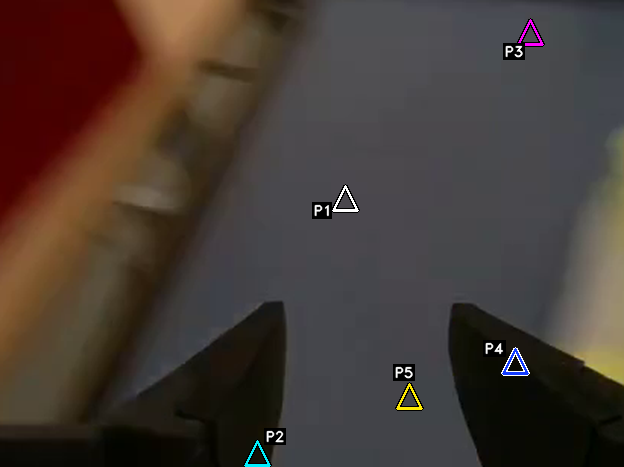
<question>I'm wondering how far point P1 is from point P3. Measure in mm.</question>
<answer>Approximately 266 mm.</answer>
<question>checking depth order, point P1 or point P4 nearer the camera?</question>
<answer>Point P4.</answer>
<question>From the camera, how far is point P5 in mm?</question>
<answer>Approximately 318 mm.</answer>
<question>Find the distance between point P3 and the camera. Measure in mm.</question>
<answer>Approximately 483 mm.</answer>
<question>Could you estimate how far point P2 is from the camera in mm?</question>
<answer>Approximately 78 mm.</answer>
